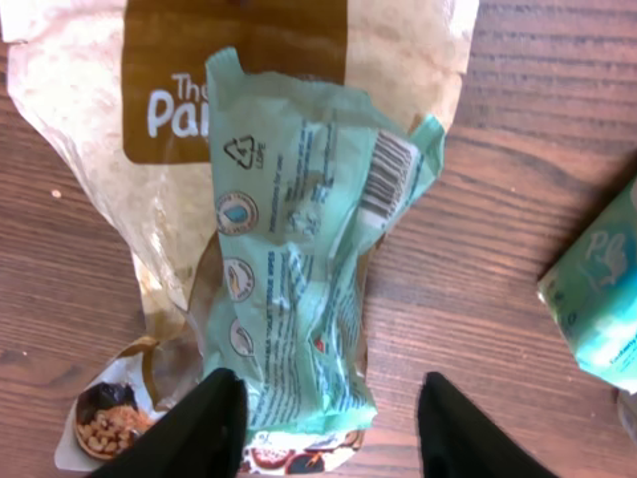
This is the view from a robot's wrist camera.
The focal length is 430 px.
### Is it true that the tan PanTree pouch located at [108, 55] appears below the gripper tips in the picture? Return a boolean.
false

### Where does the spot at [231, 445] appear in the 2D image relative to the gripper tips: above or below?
below

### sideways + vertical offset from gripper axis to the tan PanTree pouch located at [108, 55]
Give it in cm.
left 6.5 cm / up 6.5 cm

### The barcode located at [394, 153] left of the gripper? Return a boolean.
false

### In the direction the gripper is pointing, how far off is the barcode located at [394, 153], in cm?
about 5.5 cm

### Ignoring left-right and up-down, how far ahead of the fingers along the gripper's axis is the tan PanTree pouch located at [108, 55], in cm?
about 7.0 cm

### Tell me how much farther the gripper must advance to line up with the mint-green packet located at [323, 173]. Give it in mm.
about 47 mm

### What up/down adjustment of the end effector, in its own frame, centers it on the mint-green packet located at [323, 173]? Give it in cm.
up 3.5 cm

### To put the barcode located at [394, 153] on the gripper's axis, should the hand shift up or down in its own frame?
up

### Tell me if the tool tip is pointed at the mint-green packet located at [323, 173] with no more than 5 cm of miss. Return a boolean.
true

